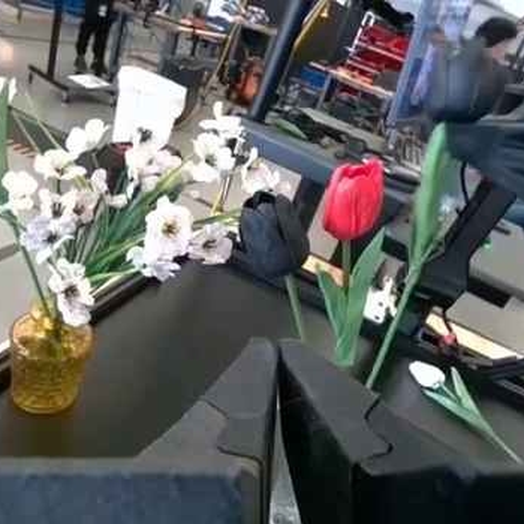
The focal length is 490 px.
What is the direct line distance between the dark tulip near (274, 238) and the red tulip near (354, 196)? Reply in plain English.
In the real scene, the dark tulip near (274, 238) and the red tulip near (354, 196) are separated by 0.050 meters, point to point.
Teleop here, how wide is the amber vase so I can set the jaws? Reply in plain English.
The real width of the amber vase is roughly 0.065 meters.
Pick the farther one: the red tulip near (354, 196) or the amber vase. Reply in plain English.
As for the red tulip near (354, 196) and the amber vase, the farther away is the amber vase.
Any idea how wide the dark tulip near (274, 238) is? Reply in plain English.
From the image, the width of the dark tulip near (274, 238) is estimated at 0.032 meters.
Looking at the red tulip near (354, 196), how wide is it? Reply in plain English.
The red tulip near (354, 196) is approximately 0.031 meters in width.
What length does the dark tulip near (274, 238) have? Reply in plain English.
Taking its longest dimension, the dark tulip near (274, 238) measures about 0.046 meters.
